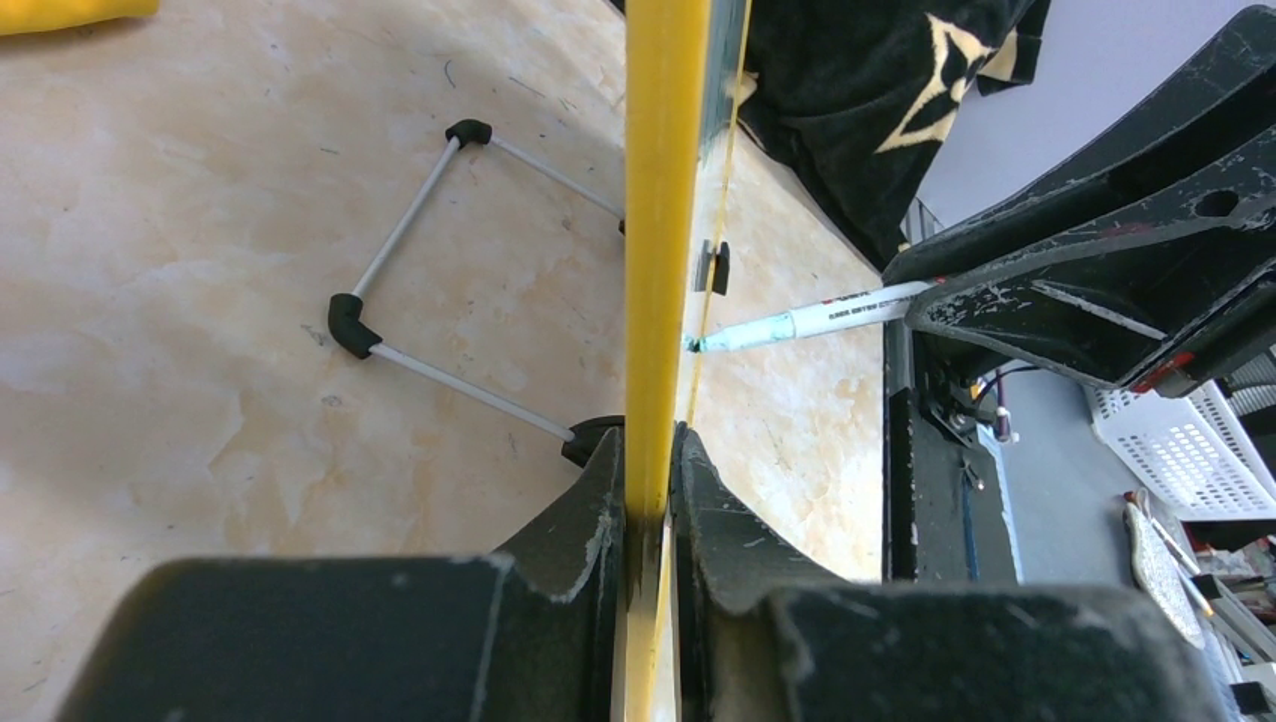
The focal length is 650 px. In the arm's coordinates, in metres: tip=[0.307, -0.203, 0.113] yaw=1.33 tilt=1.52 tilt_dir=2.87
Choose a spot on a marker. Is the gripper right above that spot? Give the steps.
Marker: at (874, 307)
Going straight down, the gripper lands at: (470, 576)
Offset right in the image ≈ 0.067 m
Offset up in the image ≈ 0.058 m
Image right, in the arm's axes = (cos(yaw), sin(yaw)) = (cos(1.33), sin(1.33)) = (0.238, 0.971)
Image up, in the arm's axes = (-sin(yaw), cos(yaw)) = (-0.971, 0.238)
Move = offset right * image right + offset up * image up = 0.067 * (0.238, 0.971) + 0.058 * (-0.971, 0.238) = (-0.040, 0.079) m
Goal = tip + move = (0.307, -0.203) + (-0.040, 0.079) = (0.267, -0.124) m
Distance to move = sqrt((-0.040)^2 + 0.079^2) = 0.089 m
Lined up (within 0.02 m)? 0.089 >= 0.02, so no
